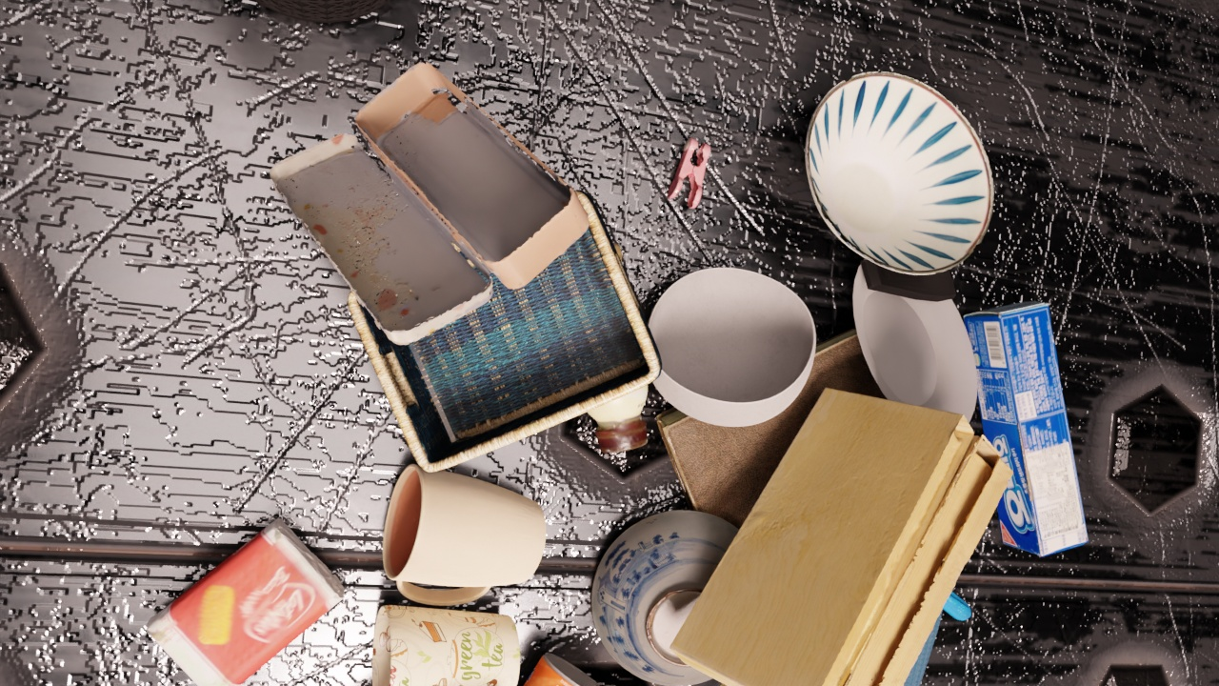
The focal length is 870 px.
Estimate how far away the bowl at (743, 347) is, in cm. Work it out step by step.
Edge pixels: (652, 338), (817, 338)
True span across the view ≈ 13.2 cm
Apparent span = 817 − 652 = 165 px
Distance = focal length × true span / apparent span = 870 × 13.2 / 165 = 69.6 cm
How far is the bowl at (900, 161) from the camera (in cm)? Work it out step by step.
Edge pixels: (898, 74), (900, 274)
True span across the view ≈ 17.0 cm
Apparent span = √((900 − 898)² + (274 − 74)²) = 200 px
Distance = focal length × true span / apparent span = 870 × 17.0 / 200 = 74.0 cm
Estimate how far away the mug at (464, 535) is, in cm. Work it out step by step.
Edge pixels: (382, 536), (546, 535)
True span across the view ≈ 12.3 cm
Apparent span = √((546 − 382)² + (536 − 535)²) = 164 px
Distance = focal length × true span / apparent span = 870 × 12.3 / 164 = 65.2 cm
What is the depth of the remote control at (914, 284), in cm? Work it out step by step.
Edge pixels: (862, 275), (955, 288)
True span across the view ≈ 8.2 cm
Apparent span = √((955 − 862)² + (288 − 275)²) = 94 px
Distance = focal length × true span / apparent span = 870 × 8.2 / 94 = 75.9 cm
